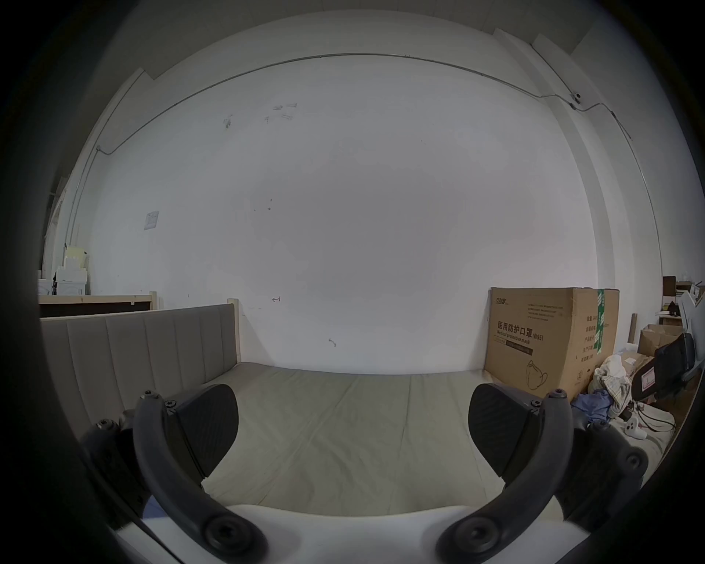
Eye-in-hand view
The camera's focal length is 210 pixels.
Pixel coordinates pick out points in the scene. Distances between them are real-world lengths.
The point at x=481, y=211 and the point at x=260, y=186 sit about 142 cm from each other.
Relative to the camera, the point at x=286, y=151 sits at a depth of 117 cm.
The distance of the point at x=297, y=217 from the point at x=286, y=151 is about 51 cm.
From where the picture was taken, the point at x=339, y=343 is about 112 cm away.
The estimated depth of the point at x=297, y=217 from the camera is 115 cm.
